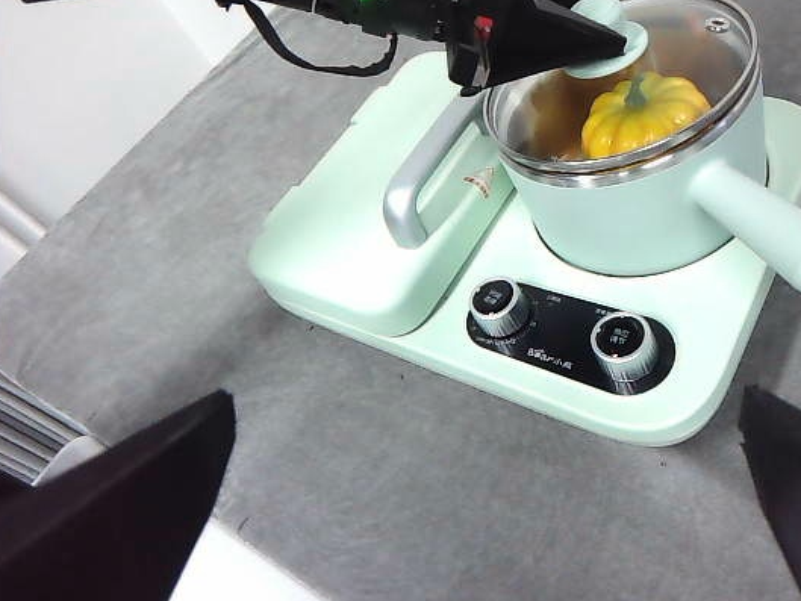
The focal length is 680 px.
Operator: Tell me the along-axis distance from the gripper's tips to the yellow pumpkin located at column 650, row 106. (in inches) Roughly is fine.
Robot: ~12in
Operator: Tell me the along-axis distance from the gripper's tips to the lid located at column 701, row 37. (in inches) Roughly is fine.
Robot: ~12in
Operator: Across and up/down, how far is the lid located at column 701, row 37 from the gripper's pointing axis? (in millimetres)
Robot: right by 124mm; up by 43mm
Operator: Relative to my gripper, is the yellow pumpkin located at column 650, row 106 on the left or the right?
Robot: right
